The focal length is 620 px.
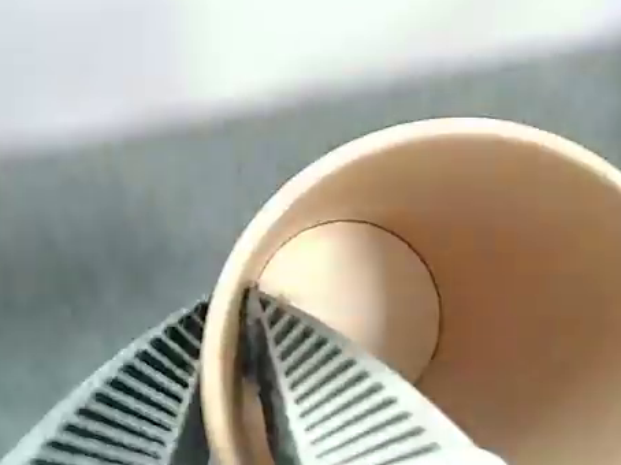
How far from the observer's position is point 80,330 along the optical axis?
320 millimetres

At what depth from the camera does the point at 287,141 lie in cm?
34.7

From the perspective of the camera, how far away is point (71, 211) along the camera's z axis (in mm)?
344

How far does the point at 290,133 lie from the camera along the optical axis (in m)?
0.349

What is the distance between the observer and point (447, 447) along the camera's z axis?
8.6 centimetres

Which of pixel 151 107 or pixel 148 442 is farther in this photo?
pixel 151 107

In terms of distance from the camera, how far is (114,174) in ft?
1.145

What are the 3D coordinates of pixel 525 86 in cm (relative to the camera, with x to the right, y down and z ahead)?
(11.8, -8.0, 34.5)

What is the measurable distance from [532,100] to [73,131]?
0.263 meters

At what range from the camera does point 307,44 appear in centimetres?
34.7

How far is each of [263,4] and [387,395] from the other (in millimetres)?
267

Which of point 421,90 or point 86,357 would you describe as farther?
point 421,90

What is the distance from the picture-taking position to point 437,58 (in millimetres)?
355

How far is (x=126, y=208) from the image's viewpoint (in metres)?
0.341

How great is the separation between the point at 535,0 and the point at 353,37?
0.331 ft

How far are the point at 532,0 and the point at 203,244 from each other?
22.5 cm

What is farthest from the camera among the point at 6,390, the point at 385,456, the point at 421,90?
the point at 421,90

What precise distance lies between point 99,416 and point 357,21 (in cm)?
29.0

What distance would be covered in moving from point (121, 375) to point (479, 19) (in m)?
0.314

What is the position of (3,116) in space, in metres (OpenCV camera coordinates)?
(-0.187, -0.070, 0.365)

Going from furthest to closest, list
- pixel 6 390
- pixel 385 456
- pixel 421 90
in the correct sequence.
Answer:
pixel 421 90, pixel 6 390, pixel 385 456

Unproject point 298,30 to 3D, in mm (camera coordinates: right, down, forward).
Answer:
(-6, -112, 338)

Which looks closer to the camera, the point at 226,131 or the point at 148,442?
the point at 148,442
